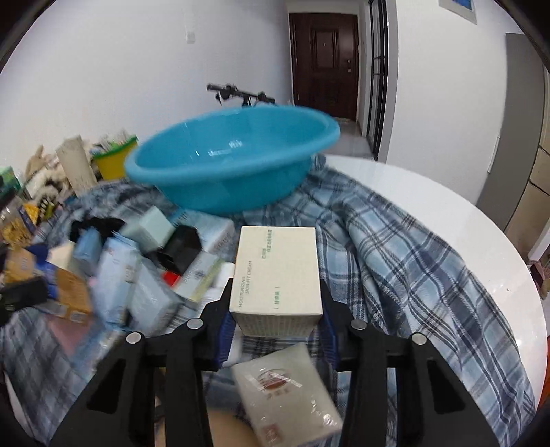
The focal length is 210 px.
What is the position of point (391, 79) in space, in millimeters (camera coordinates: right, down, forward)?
(814, -1041, 1016)

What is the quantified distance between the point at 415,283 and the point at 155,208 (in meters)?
0.26

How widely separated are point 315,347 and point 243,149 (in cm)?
40.5

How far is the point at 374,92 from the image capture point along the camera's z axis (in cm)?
203.3

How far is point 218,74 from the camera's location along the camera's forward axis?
1.23 meters

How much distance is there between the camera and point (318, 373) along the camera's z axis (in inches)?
4.79

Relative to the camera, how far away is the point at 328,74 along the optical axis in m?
2.93

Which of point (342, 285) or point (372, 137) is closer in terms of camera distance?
point (342, 285)

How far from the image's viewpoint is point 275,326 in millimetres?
100

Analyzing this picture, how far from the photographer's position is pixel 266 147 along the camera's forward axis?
0.42 m

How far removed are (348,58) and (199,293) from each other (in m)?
4.11

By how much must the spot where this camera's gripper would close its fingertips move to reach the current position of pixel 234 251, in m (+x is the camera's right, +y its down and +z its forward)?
(-0.043, -0.013, 0.096)

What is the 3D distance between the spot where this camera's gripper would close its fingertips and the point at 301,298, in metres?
0.04

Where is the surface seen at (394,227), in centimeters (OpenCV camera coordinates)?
(13.8, -0.3, 21.4)

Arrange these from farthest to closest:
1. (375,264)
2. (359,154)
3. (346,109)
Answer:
(346,109)
(359,154)
(375,264)

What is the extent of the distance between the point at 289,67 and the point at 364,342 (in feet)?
13.29

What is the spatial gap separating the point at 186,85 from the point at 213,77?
326mm

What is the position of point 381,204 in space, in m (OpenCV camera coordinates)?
(0.139, -0.033, 0.246)

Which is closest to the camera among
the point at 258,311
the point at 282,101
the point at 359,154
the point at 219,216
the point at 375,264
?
the point at 258,311

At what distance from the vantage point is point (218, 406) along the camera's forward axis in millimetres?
116

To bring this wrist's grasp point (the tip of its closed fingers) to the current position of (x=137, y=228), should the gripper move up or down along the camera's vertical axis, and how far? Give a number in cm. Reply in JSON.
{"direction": "up", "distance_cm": 3.7}

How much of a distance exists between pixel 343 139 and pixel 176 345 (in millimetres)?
3061

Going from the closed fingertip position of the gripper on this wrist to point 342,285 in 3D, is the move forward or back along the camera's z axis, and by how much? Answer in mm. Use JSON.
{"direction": "forward", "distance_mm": 54}

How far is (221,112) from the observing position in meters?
0.42

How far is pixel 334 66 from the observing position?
279.1cm

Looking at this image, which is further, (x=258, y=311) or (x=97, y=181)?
(x=97, y=181)

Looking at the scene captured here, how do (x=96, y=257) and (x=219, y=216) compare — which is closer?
(x=96, y=257)
